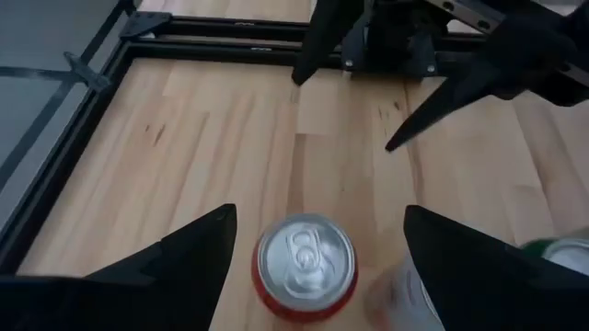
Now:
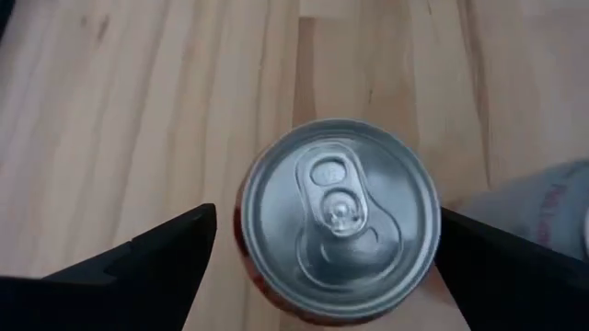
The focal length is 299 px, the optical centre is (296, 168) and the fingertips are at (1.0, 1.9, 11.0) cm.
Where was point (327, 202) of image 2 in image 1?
[300, 253]
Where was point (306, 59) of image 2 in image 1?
[299, 162]
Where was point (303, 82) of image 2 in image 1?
[296, 178]
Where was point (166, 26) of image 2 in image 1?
[203, 134]
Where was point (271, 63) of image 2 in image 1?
[274, 165]
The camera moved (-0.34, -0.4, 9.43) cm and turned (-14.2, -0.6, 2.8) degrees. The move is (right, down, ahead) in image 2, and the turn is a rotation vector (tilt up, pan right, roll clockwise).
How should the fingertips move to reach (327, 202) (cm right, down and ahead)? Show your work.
Match in image 1: (300, 253)
Lens distortion: small
Corrected for the turn = (300, 253) rotated by (14.2, 0.6, -2.8) degrees = (305, 176)
Shift in y = 176 - 202 = -26 px
Pixels from centre = 176 - 168 = 8 px
Depth = (focal length · move down - pixels from centre · move ahead) / shift = (299 · (-0.4) - 8 · 9.43) / (-26) = (-119.6 - 75.44) / (-26) = -195.04 / (-26) = 7.5 cm
Right of the camera = (x - centre x) · depth / focal length = (327 - 296) · 7.5 / 299 = 0.8 cm
Down from the camera = (y - centre y) · depth / focal length = (202 - 168) · 7.5 / 299 = 0.9 cm
Offset = (right, down, depth) - fingertips = (0.8, 0.9, 7.5) - (1.0, 1.9, 11.0) = (-0.2, -1.0, -3.5) cm
If I closed now, would that point be between the fingertips? no
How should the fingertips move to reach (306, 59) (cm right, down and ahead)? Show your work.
Match in image 1: (299, 162)
Lens distortion: small
Corrected for the turn = (299, 162) rotated by (14.2, 0.6, -2.8) degrees = (300, 86)
Shift in y = 86 - 59 = 27 px
Pixels from centre = 86 - 168 = -82 px
Depth = (focal length · move down - pixels from centre · move ahead) / shift = (299 · (-0.4) - (-82) · 9.43) / 27 = (-119.6 - (-773.26)) / 27 = 653.66 / 27 = 24.2 cm
Right of the camera = (x - centre x) · depth / focal length = (306 - 296) · 24.2 / 299 = 0.8 cm
Down from the camera = (y - centre y) · depth / focal length = (59 - 168) · 24.2 / 299 = -8.8 cm
Offset = (right, down, depth) - fingertips = (0.8, -8.8, 24.2) - (1.0, 1.9, 11.0) = (-0.2, -10.7, 13.2) cm
If I closed now, would that point be between the fingertips? no
